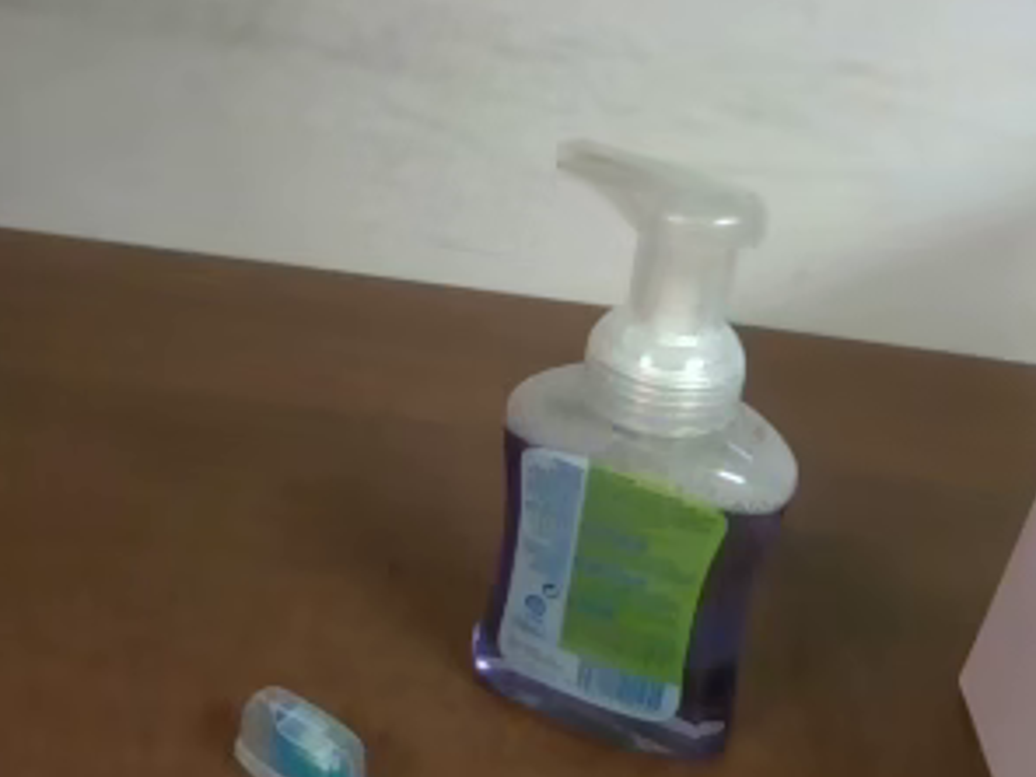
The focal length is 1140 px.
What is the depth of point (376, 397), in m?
0.508
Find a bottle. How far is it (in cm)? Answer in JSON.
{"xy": [652, 470], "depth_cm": 29.1}
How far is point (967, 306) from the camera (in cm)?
63.0
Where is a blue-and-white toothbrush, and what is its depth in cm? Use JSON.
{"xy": [302, 761], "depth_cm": 29.9}
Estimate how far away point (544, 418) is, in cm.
30.0
